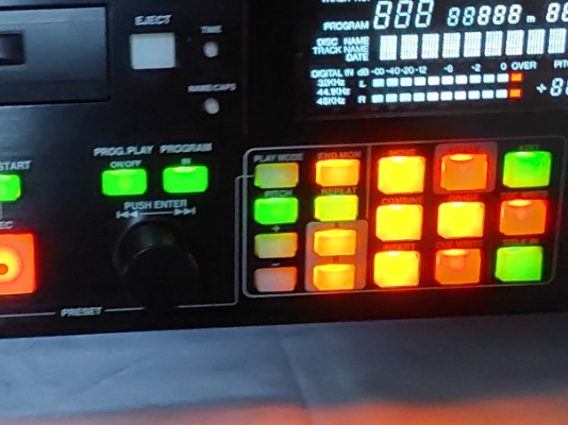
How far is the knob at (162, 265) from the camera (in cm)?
38.5
